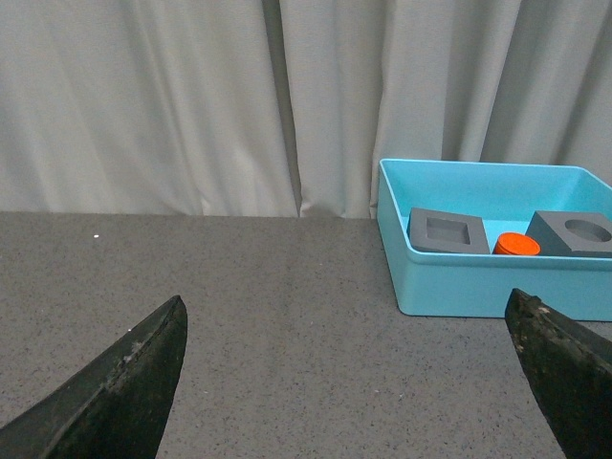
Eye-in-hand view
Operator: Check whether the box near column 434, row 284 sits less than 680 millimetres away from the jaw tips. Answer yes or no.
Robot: yes
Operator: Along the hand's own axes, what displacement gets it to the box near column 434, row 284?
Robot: right: 134 millimetres, down: 193 millimetres, forward: 261 millimetres
